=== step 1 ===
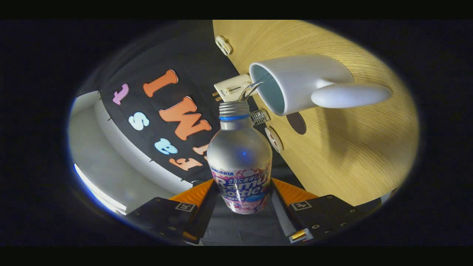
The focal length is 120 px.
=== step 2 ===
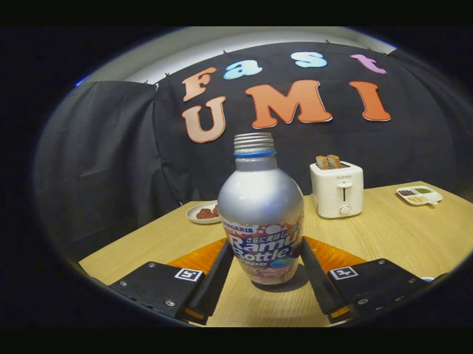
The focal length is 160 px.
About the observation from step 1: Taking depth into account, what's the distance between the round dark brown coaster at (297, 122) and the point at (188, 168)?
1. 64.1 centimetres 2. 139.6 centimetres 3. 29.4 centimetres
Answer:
2
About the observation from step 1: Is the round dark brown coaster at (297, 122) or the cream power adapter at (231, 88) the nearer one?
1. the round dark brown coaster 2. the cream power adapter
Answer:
1
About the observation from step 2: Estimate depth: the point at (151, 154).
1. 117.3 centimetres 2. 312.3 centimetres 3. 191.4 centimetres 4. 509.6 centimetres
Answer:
1
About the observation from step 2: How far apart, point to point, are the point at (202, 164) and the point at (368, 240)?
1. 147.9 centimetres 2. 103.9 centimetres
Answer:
2
